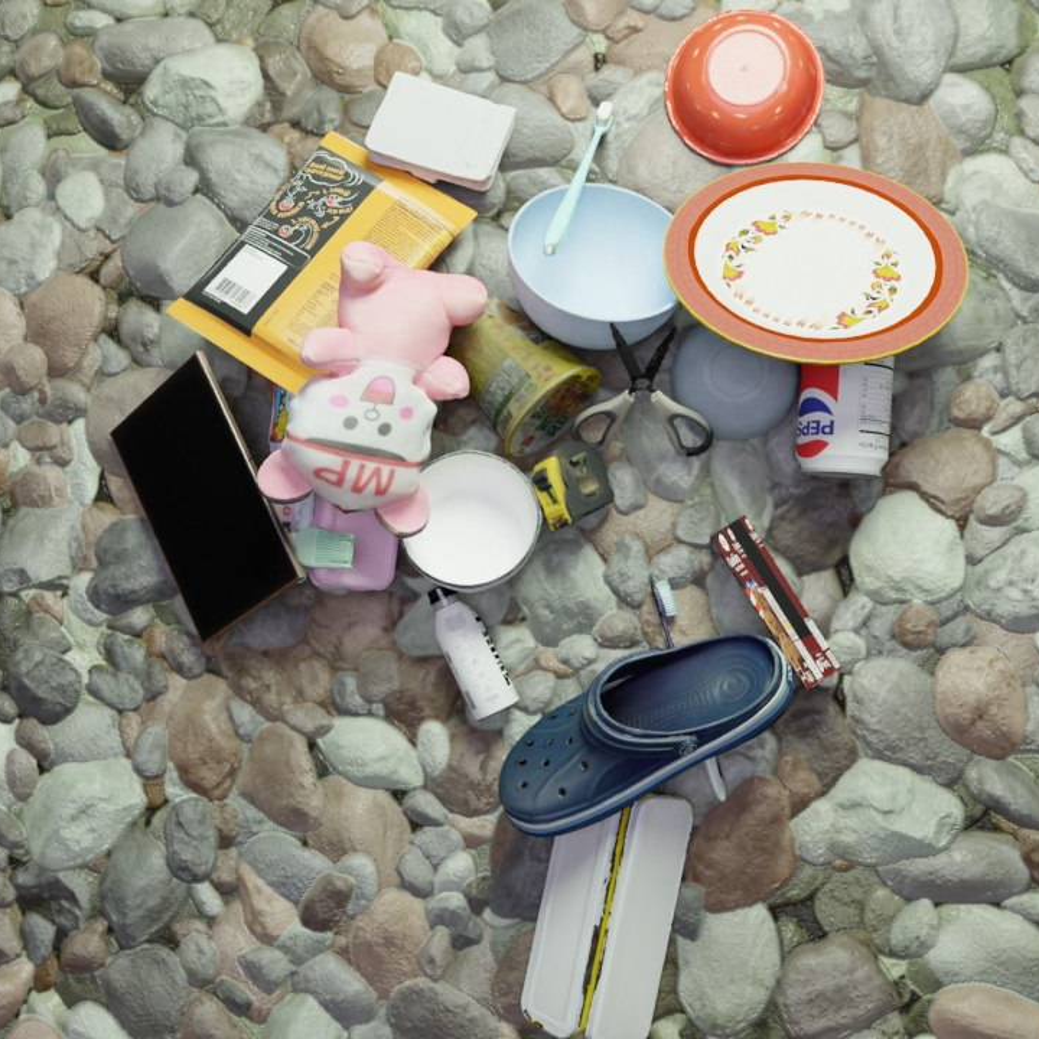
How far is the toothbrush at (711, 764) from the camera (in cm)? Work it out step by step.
Edge pixels: (658, 578), (722, 802)
Real size across the line of sight ≈ 19.1 cm
Size in pixels = sqrt((722 - 658)^2 + (802 - 578)^2) = 233 px
Focal length ≈ 1320 px
Distance = focal length * real size / size in pixels = 1320 * 19.1 / 233 = 108.2 cm
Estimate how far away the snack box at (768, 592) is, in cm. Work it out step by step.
Edge pixels: (727, 524), (828, 682)
Real size across the line of sight ≈ 15.0 cm
Size in pixels = sqrt((828 - 727)^2 + (682 - 524)^2) = 188 px
Distance = focal length * real size / size in pixels = 1320 * 15.0 / 188 = 105.3 cm
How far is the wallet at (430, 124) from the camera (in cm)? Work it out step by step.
Edge pixels: (376, 112), (503, 155)
Real size across the line of sight ≈ 11.4 cm
Size in pixels = sqrt((503 - 376)^2 + (155 - 112)^2) = 134 px
Distance = focal length * real size / size in pixels = 1320 * 11.4 / 134 = 112.3 cm
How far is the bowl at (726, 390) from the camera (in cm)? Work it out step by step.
Edge pixels: (673, 357), (793, 406)
Real size across the line of sight ≈ 10.5 cm
Size in pixels = sqrt((793 - 673)^2 + (406 - 357)^2) = 130 px
Distance = focal length * real size / size in pixels = 1320 * 10.5 / 130 = 106.6 cm
